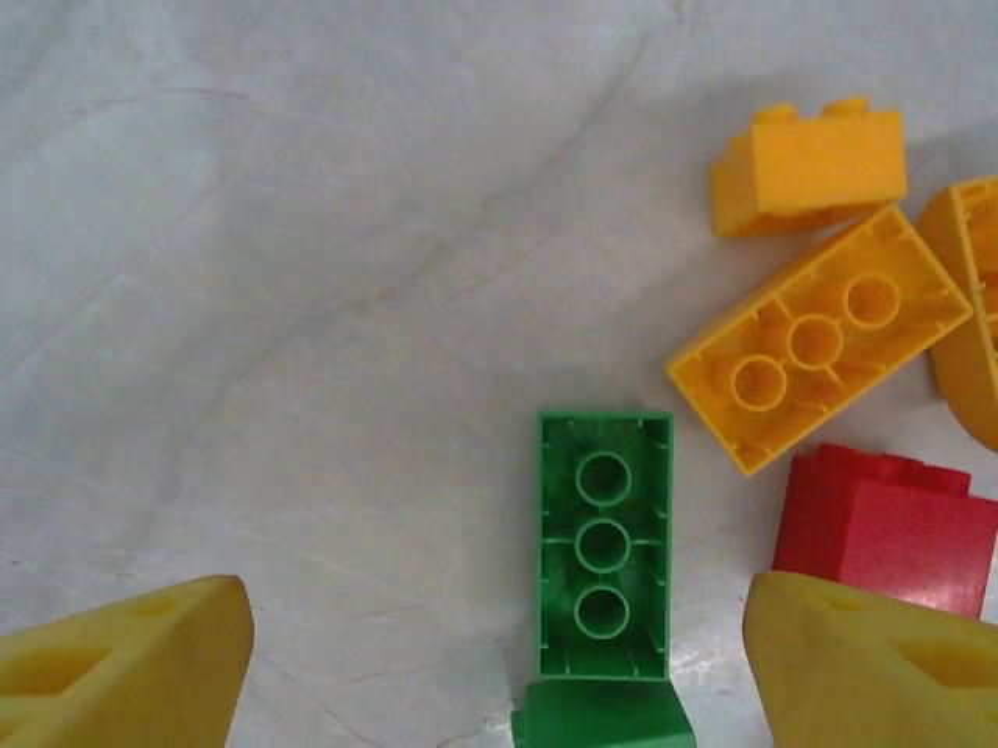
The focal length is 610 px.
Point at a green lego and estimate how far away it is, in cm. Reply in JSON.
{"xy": [604, 546], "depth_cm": 14.8}
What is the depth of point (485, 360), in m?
0.166
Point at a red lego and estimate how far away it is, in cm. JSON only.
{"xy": [884, 522], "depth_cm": 13.1}
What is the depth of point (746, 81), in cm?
16.0
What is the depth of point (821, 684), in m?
0.074
